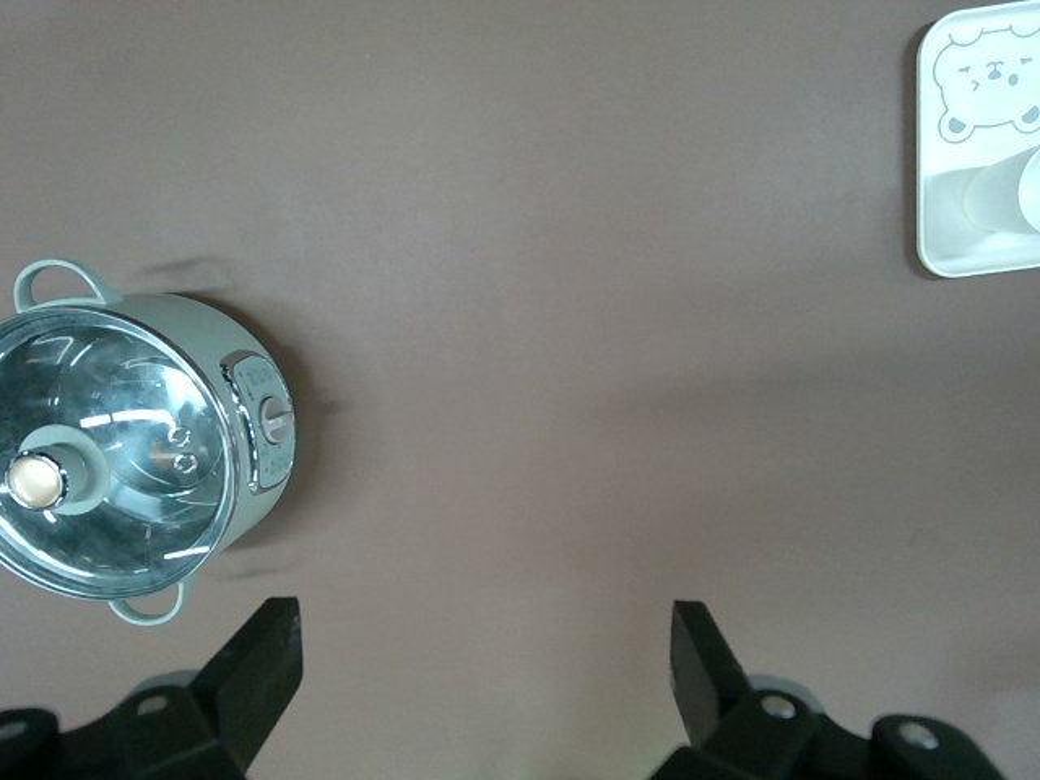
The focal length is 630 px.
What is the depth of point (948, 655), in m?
0.648
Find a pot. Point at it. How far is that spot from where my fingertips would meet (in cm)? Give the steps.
Where the fingertips would meet: at (485, 635), depth: about 16.4 cm
Pot: at (150, 418), depth: about 53.5 cm
Forward = object depth - fingertip depth = 53.5 - 16.4 = 37.1 cm
Right of the fingertips: about -31.1 cm
Down from the fingertips: about -4.4 cm
Distance = sqrt(forward^2 + right^2 + down^2) = sqrt(37.1^2 + (-31.1)^2 + (-4.4)^2) = 48.6 cm
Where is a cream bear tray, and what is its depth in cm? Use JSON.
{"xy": [980, 52], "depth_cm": 53.8}
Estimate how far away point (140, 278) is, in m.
0.601
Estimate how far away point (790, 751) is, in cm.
9.3
